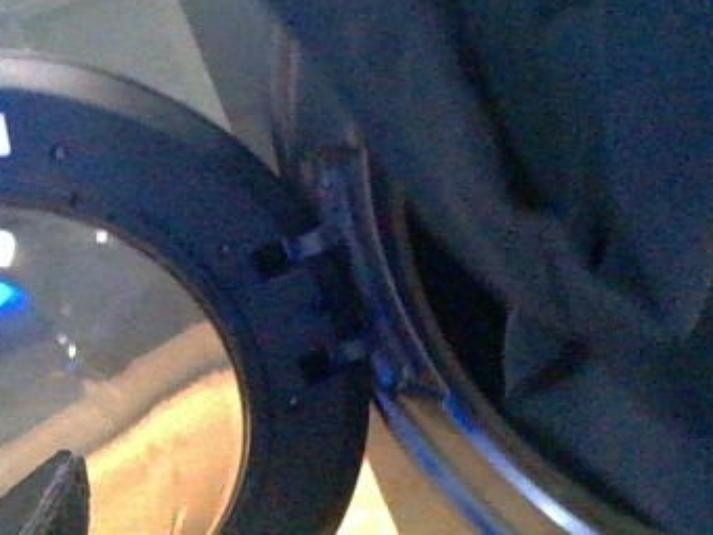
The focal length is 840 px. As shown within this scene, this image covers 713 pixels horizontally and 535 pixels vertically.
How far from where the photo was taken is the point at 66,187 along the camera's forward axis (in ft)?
1.658

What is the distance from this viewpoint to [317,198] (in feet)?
1.823

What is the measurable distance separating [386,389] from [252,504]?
0.126 metres

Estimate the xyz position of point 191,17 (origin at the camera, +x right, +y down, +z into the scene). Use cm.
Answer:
(-11.2, -17.0, 56.7)

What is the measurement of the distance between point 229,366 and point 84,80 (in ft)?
0.669

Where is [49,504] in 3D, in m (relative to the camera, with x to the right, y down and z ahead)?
(-0.032, 0.025, 0.087)

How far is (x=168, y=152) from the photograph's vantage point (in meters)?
0.516

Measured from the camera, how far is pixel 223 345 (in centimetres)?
55.4

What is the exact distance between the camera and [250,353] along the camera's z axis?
0.559 metres

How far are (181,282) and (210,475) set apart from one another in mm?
135

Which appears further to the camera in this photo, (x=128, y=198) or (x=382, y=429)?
(x=382, y=429)

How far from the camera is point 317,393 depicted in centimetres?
58.4

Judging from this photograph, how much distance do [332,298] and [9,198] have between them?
21.6 centimetres

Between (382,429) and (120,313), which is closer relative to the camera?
(120,313)

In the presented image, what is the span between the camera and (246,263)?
0.546 meters

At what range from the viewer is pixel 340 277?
57.1 centimetres

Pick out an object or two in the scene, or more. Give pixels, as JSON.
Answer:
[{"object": "hanging clothes", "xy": [651, 143]}]
